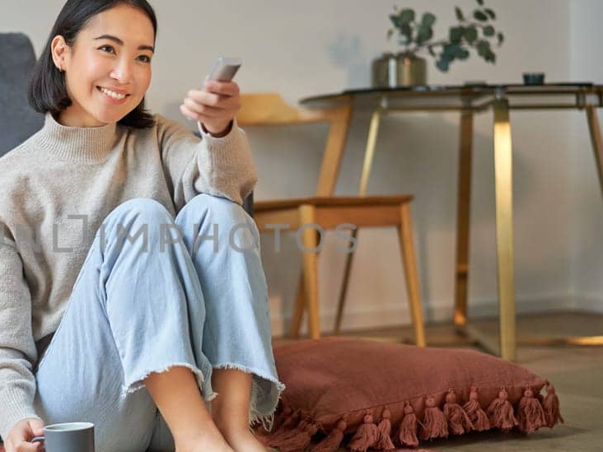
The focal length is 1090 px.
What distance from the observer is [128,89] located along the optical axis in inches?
55.7

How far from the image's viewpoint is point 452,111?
363cm

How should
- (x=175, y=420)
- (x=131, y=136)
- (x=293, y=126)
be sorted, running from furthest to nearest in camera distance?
(x=293, y=126) > (x=131, y=136) > (x=175, y=420)

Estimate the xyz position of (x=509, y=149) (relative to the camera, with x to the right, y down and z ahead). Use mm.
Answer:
(523, -194, 2864)

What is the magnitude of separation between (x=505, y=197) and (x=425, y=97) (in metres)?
0.35

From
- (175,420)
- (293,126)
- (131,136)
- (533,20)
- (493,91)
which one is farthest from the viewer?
(533,20)

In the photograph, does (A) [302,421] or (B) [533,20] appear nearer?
(A) [302,421]

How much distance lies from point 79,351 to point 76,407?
0.27 ft

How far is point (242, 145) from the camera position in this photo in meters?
1.44

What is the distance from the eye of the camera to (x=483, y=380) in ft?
6.13

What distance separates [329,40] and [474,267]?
0.98 meters

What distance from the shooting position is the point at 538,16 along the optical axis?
4045 mm

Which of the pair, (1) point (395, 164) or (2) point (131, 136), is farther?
(1) point (395, 164)

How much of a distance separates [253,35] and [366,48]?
0.44 m

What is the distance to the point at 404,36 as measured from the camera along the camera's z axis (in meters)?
3.52

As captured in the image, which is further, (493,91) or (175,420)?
(493,91)

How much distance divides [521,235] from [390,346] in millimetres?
2191

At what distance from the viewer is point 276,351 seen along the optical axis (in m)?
1.99

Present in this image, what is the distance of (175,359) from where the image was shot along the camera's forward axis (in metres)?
1.27

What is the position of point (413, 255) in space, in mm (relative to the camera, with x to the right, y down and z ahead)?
(293, 79, 2957)

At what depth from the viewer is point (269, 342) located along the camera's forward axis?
140 cm

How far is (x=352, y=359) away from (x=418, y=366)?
11 cm

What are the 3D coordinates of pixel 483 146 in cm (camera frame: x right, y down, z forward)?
(63, -27, 390)
